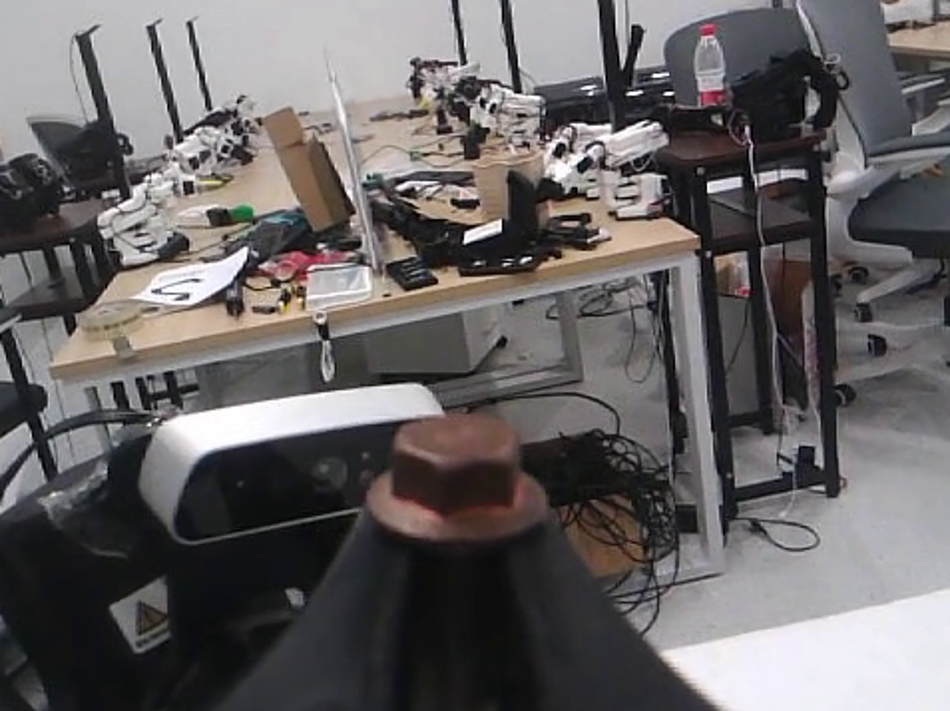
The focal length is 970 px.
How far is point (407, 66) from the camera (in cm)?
423.7
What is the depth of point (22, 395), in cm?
254.8
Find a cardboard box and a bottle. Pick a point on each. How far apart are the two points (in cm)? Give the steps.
Cardboard box: at (305, 162), depth ≈ 218.2 cm
Bottle: at (708, 56), depth ≈ 220.2 cm
Gap across the image ≈ 93.3 cm
Depth gap = 220.2 - 218.2 = 2.0 cm
Straight-line distance = sqrt(gap across the image^2 + depth gap^2) = sqrt(93.3^2 + 2.0^2) = 93.3 cm
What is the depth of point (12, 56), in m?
3.94
